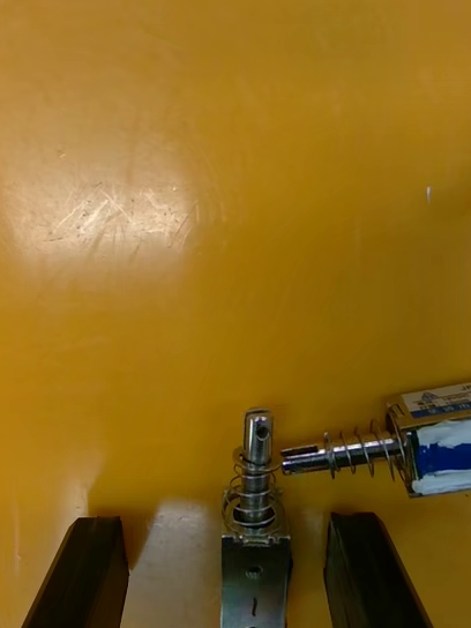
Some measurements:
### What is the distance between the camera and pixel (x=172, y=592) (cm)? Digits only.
10.5

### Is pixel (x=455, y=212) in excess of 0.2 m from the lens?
no

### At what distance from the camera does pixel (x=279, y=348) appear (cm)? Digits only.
9.2

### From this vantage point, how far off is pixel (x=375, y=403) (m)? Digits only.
0.093

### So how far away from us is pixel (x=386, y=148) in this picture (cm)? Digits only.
8.4

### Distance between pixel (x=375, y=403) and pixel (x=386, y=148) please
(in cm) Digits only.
5.0

